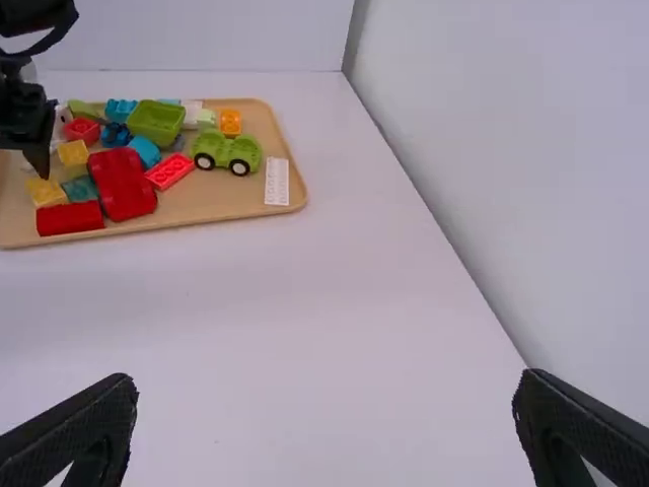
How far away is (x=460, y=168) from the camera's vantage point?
55.2 cm

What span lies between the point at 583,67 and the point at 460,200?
0.720ft

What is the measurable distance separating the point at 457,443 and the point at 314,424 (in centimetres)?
13.9

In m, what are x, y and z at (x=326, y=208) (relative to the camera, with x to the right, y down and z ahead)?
(0.000, -0.055, 0.552)

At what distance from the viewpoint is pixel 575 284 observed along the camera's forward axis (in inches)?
16.08

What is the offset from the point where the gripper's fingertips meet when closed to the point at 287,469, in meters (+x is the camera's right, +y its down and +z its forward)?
(-0.033, 0.154, 0.243)

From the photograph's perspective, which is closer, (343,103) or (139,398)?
(139,398)

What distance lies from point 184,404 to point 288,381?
97 millimetres

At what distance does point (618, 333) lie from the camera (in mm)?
372

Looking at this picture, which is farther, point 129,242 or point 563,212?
point 129,242

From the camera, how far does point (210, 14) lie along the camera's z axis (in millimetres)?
665

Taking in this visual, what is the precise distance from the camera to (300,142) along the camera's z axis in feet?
2.096

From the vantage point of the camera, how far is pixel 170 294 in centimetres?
42.6

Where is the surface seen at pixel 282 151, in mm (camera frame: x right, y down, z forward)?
(-66, -148, 611)

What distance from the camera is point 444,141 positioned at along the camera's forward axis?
578mm

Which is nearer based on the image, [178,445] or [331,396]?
[178,445]

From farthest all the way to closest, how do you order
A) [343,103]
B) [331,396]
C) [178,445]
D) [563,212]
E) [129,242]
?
[343,103] > [129,242] > [563,212] > [331,396] > [178,445]

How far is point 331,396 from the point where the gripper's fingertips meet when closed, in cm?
31.0

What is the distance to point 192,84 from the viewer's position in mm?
697

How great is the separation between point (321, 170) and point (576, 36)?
345 millimetres

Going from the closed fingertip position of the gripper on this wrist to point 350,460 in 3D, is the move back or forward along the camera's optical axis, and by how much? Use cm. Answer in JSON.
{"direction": "forward", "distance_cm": 25.7}

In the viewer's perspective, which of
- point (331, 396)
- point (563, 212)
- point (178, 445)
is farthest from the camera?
point (563, 212)

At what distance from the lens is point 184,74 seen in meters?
0.712

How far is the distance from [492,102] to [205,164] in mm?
381

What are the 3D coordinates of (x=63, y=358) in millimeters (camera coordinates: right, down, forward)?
(-243, 102, 365)

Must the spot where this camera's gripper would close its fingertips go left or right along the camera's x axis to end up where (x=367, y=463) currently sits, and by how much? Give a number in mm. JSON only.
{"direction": "right", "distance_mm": 37}

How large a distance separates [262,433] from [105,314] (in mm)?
198
